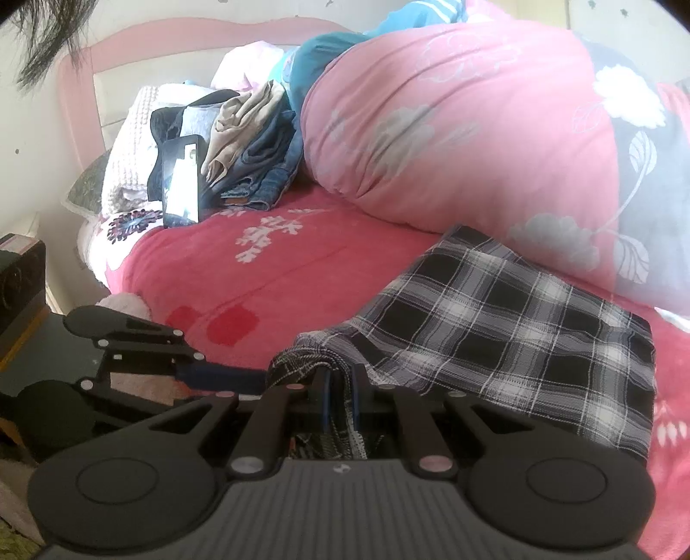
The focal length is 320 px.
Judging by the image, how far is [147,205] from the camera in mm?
569

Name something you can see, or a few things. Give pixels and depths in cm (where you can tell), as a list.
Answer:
- dark box [22,276]
- phone [183,181]: 48.0 cm
- pink headboard [130,48]

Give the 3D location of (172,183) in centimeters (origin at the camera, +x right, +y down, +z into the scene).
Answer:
(-30.0, -19.6, 48.2)

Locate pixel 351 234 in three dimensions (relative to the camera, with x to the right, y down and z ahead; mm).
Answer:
(10, -76, 402)

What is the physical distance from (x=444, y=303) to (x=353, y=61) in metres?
0.35

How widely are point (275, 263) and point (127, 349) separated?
0.703 feet

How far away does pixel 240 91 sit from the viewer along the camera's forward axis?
65.4 cm

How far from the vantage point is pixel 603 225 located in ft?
0.75

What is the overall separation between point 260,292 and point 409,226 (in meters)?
0.22

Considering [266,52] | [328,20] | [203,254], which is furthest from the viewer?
[328,20]

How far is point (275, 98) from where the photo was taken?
49.5 centimetres

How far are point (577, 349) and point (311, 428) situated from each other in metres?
0.19

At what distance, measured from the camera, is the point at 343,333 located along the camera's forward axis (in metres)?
0.22

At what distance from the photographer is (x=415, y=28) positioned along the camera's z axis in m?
0.32

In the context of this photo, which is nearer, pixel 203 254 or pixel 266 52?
pixel 203 254

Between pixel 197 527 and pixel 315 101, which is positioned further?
pixel 315 101

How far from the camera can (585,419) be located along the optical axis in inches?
5.04

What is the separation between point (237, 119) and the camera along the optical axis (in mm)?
447
